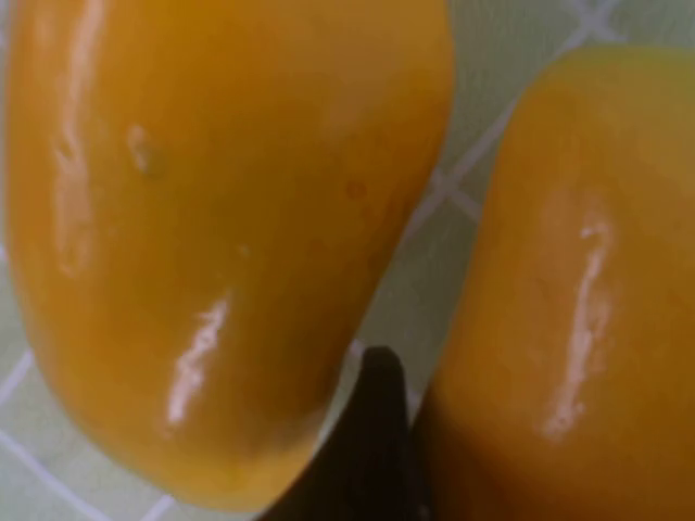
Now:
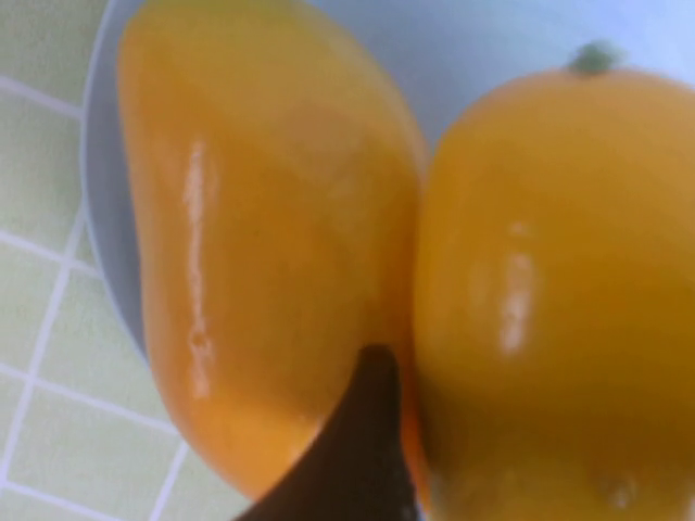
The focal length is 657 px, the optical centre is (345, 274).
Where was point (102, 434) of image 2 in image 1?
out of view
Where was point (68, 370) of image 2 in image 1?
out of view
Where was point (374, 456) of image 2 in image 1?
on the gripper
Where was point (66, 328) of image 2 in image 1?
out of view
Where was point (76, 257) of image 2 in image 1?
out of view
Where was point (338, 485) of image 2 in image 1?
on the gripper
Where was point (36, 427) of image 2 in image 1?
out of view
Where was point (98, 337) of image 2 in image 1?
out of view
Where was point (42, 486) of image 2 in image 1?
out of view
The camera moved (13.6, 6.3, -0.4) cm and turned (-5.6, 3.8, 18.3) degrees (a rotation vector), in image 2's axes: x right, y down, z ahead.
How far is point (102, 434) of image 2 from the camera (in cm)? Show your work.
In image 1: out of view, so can't triangulate
Estimated depth ≈ 20.6 cm
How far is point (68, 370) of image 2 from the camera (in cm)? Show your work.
In image 1: out of view, so can't triangulate
Estimated depth ≈ 20.0 cm
